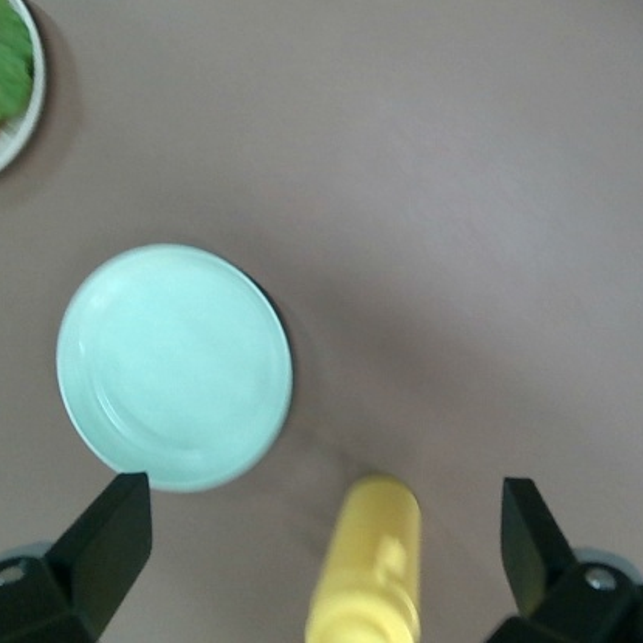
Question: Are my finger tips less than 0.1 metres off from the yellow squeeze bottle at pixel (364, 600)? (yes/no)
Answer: no

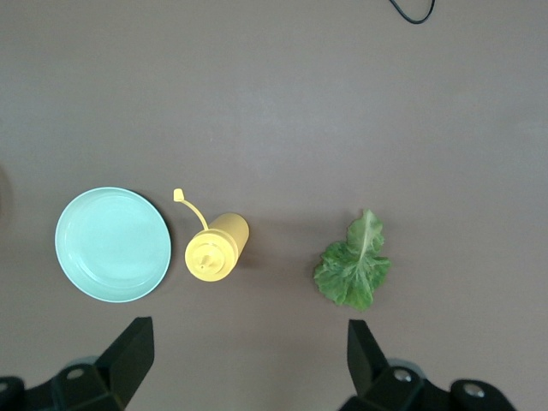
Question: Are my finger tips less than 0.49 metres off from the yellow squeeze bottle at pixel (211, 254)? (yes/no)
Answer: yes

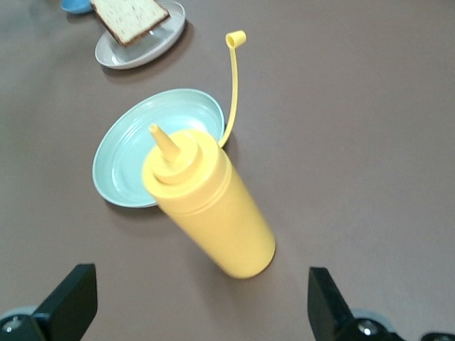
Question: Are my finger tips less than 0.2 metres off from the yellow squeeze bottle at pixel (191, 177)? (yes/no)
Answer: yes

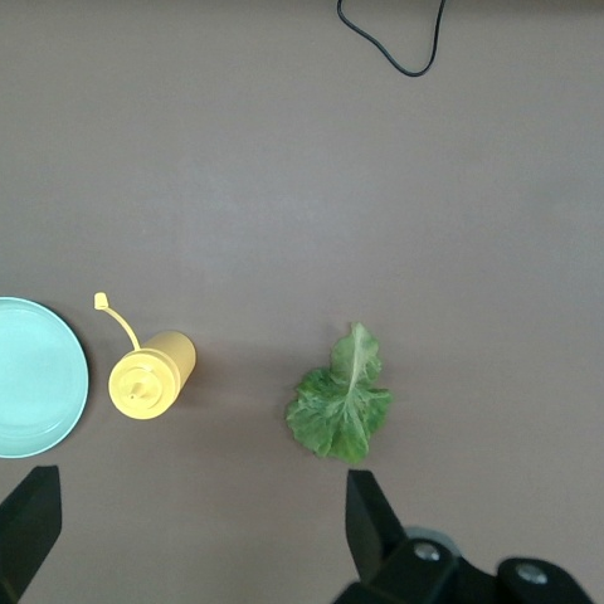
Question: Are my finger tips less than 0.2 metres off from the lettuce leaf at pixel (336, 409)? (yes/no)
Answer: no

